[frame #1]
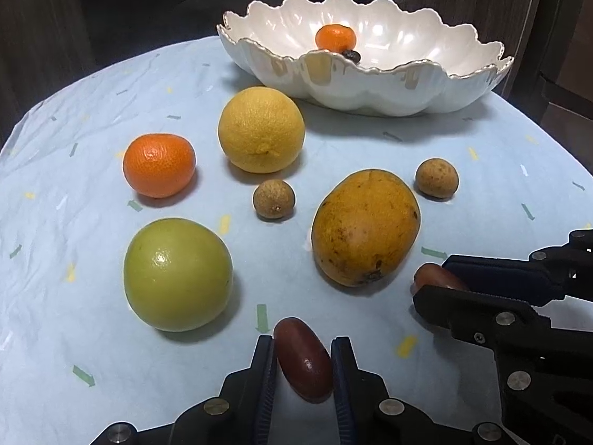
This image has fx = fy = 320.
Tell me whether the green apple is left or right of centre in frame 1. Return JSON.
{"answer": "left"}

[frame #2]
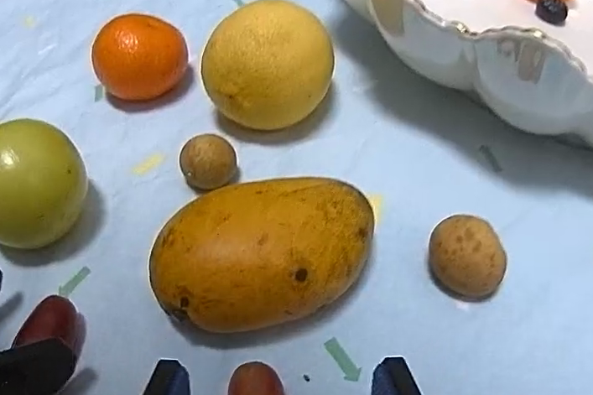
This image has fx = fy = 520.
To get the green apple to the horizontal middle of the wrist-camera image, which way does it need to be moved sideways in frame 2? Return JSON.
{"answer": "right"}

